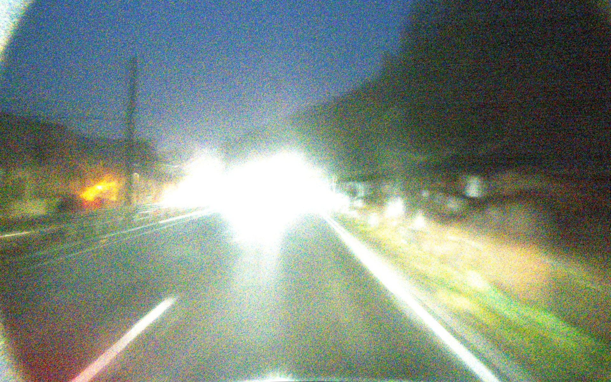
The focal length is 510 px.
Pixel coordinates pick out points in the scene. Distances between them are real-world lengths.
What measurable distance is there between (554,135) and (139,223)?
15340 millimetres

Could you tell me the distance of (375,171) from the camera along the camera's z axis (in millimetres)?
38701

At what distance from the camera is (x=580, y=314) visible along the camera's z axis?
5081mm

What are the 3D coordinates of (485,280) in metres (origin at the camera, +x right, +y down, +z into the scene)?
(2.54, 1.29, 7.48)

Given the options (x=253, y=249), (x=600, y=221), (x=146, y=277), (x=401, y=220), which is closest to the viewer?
(x=600, y=221)

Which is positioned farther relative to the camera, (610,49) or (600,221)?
(610,49)

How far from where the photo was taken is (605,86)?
1327cm

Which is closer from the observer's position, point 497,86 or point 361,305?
point 361,305

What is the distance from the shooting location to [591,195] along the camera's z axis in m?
5.24

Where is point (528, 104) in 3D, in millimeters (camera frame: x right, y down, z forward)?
(7102, -2606, 16778)

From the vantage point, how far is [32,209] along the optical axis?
67.3 meters

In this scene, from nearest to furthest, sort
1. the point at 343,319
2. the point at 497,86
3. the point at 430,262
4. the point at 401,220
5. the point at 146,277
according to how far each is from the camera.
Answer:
the point at 343,319 → the point at 146,277 → the point at 430,262 → the point at 401,220 → the point at 497,86

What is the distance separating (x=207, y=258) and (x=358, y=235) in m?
6.28

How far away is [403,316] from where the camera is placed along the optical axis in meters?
6.42

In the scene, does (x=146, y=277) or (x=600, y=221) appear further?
(x=146, y=277)

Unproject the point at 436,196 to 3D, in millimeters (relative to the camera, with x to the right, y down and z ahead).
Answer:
(2689, 166, 10943)

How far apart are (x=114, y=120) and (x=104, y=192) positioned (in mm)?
6608

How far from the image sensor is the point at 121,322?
5.87 m

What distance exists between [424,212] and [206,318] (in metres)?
6.92

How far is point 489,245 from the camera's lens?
763cm

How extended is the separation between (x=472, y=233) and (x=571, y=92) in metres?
8.26

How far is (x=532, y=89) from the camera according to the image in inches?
636

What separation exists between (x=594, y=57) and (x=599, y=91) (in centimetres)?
108
